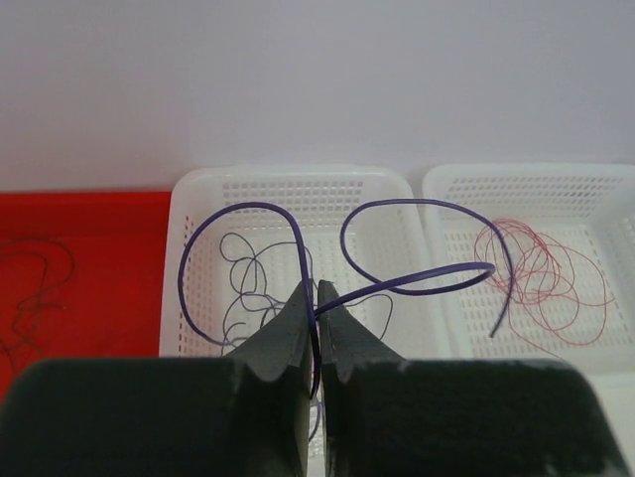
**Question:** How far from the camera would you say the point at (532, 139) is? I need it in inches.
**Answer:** about 18.2 inches

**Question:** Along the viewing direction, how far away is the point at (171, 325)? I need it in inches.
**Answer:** about 14.0 inches

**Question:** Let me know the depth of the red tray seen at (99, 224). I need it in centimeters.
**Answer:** about 46.3 centimeters

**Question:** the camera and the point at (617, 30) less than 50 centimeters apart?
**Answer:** yep

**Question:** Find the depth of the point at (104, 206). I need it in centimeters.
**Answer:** about 43.6 centimeters

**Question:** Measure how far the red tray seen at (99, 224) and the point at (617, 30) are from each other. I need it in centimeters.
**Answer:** about 56.1 centimeters

